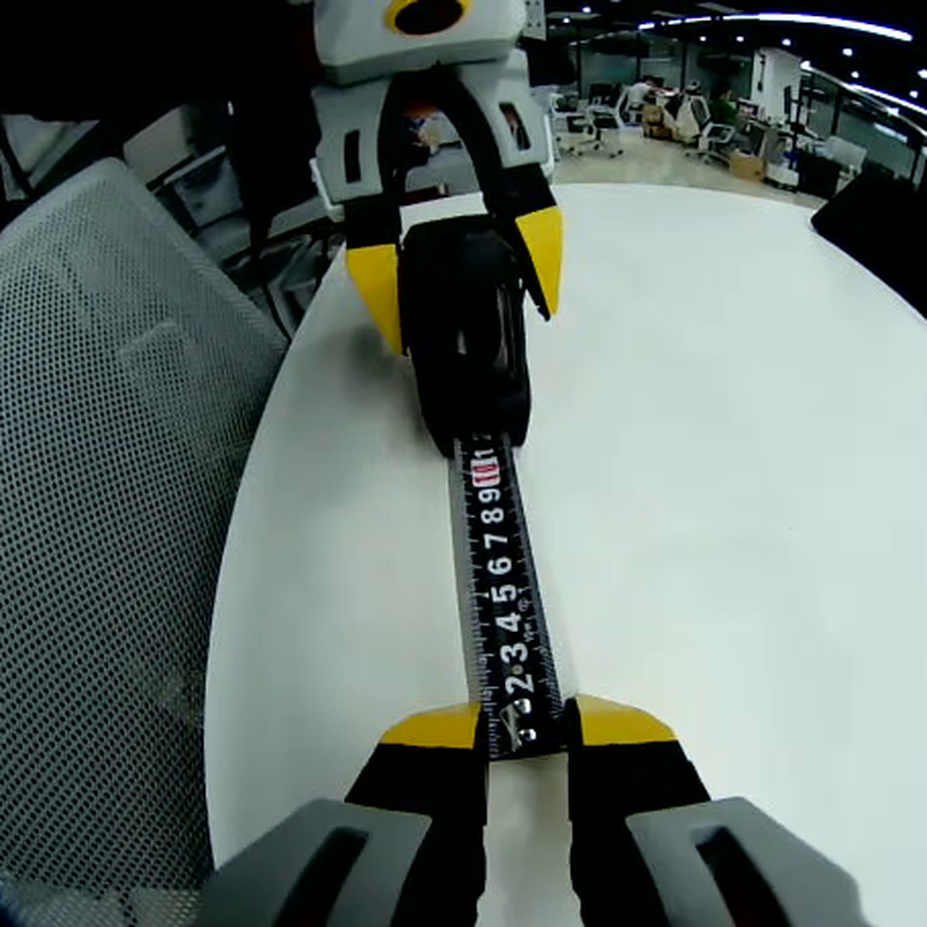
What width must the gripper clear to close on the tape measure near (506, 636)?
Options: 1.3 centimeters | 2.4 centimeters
2.4 centimeters
